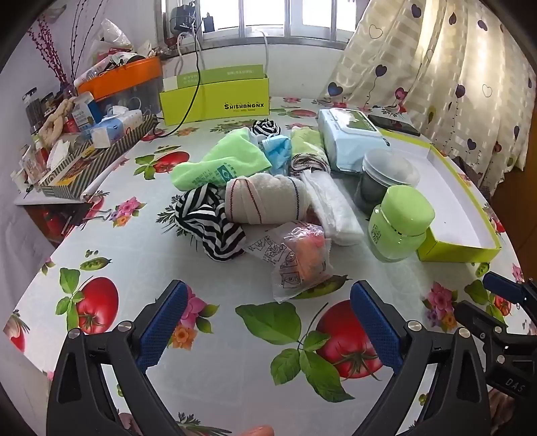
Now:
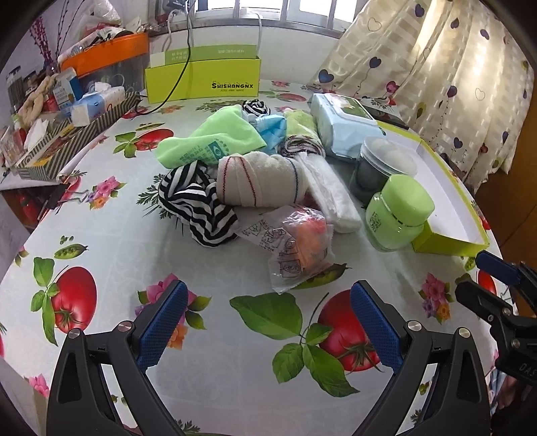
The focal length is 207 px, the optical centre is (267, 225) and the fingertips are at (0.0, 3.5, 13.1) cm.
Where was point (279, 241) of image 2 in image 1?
[280, 255]
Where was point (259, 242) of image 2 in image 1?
[263, 257]
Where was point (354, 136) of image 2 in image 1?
[357, 150]
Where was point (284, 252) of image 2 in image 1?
[285, 264]
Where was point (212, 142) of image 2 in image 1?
[220, 165]
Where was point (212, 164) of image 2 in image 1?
[221, 186]
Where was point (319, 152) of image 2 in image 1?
[324, 168]
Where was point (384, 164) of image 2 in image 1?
[383, 176]
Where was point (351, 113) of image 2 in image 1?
[355, 127]
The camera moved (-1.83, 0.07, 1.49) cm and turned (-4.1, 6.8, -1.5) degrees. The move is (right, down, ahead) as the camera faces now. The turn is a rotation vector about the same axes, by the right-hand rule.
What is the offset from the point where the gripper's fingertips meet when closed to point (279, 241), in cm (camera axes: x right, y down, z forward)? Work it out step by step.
In image 1: (280, 255)
Lens distortion: small
With the camera's turn undone = (280, 255) rotated by (4.1, -6.8, 1.5) degrees = (255, 240)
Disparity in x = 255 - 279 = -24 px
Pixels from centre = 255 - 267 = -12 px
Depth = (focal length × move right - pixels from centre × move ahead) / disparity = (207 × (-1.83) - (-12) × 1.49) / (-24) = (-378.81 - (-17.88)) / (-24) = -360.93 / (-24) = 15.0 cm
Right of the camera = (x - centre x) × depth / focal length = (279 - 267) × 15.0 / 207 = 0.9 cm
Down from the camera = (y - centre y) × depth / focal length = (241 - 225) × 15.0 / 207 = 1.2 cm
Offset = (right, down, depth) - fingertips = (0.9, 1.2, 15.0) - (0.0, 3.5, 13.1) = (0.9, -2.3, 1.9) cm
Would closing now pinch that exact spot? no
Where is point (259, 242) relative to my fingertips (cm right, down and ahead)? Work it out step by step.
In image 1: (263, 257)
Lens distortion: small
With the camera's turn undone = (263, 257) rotated by (4.1, -6.8, 1.5) degrees = (238, 242)
Disparity in x = 238 - 259 = -21 px
Pixels from centre = 238 - 267 = -29 px
Depth = (focal length × move right - pixels from centre × move ahead) / disparity = (207 × (-1.83) - (-29) × 1.49) / (-21) = (-378.81 - (-43.21)) / (-21) = -335.6 / (-21) = 16.0 cm
Right of the camera = (x - centre x) × depth / focal length = (259 - 267) × 16.0 / 207 = -0.6 cm
Down from the camera = (y - centre y) × depth / focal length = (242 - 225) × 16.0 / 207 = 1.3 cm
Offset = (right, down, depth) - fingertips = (-0.6, 1.3, 16.0) - (0.0, 3.5, 13.1) = (-0.6, -2.2, 2.9) cm
Would closing now pinch that exact spot? no
